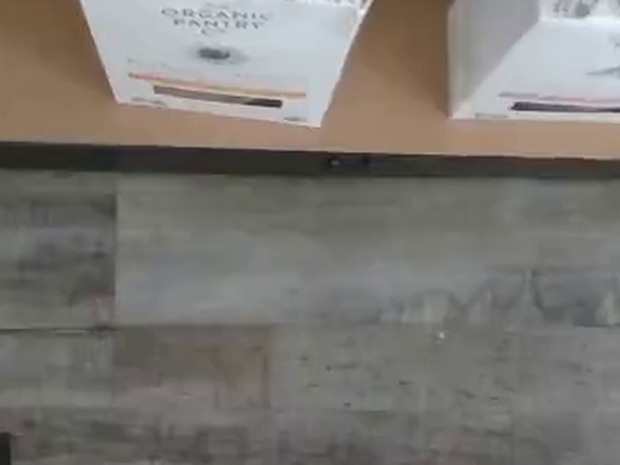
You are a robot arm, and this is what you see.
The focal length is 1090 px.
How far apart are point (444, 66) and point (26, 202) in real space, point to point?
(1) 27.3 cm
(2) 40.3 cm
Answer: (1)
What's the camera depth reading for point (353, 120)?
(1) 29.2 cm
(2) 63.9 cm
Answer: (2)
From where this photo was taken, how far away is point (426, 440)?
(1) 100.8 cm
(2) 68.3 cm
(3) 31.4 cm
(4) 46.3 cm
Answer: (2)
